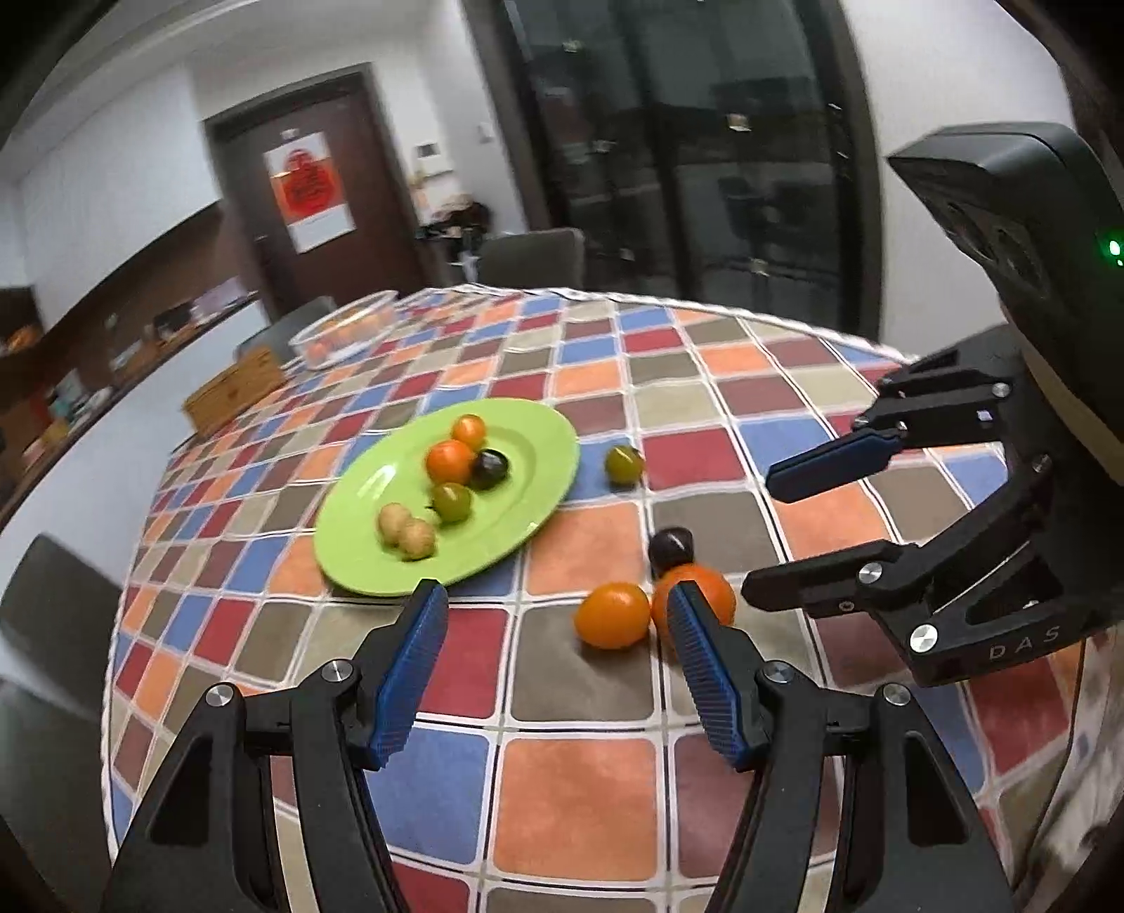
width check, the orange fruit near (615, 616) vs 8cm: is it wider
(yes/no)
no
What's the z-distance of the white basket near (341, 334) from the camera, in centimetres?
76.5cm
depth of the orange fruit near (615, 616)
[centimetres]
18.6cm
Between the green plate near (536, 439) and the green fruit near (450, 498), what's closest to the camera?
the green fruit
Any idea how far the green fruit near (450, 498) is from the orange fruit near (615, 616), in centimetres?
14.7cm
